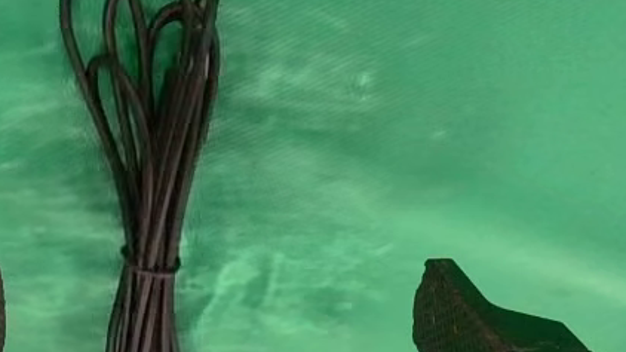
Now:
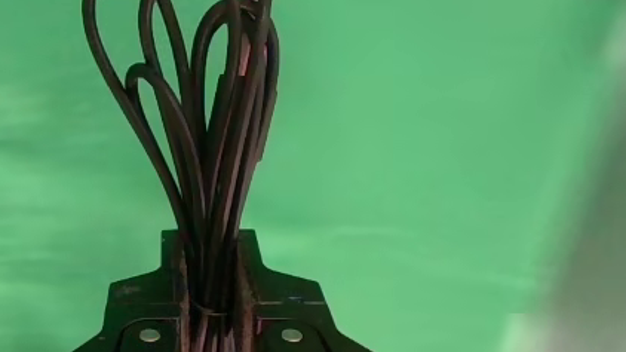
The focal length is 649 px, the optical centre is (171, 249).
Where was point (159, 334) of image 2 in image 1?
on the gripper
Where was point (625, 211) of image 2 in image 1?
out of view
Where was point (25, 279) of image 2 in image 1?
[321, 292]
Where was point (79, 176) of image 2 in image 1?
[413, 159]
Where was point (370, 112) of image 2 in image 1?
out of view
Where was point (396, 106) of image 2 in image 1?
out of view
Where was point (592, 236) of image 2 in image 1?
out of view
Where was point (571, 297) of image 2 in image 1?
out of view
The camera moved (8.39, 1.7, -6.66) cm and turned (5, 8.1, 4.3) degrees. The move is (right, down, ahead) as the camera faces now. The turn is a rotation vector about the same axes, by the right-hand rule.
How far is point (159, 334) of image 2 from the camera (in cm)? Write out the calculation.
Same point in image 1: it moves with the camera, so can't triangulate
Depth by eye ≈ 11.3 cm
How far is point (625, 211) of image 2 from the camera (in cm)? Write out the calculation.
Same point in image 1: out of view, so can't triangulate
Depth by eye ≈ 37.1 cm
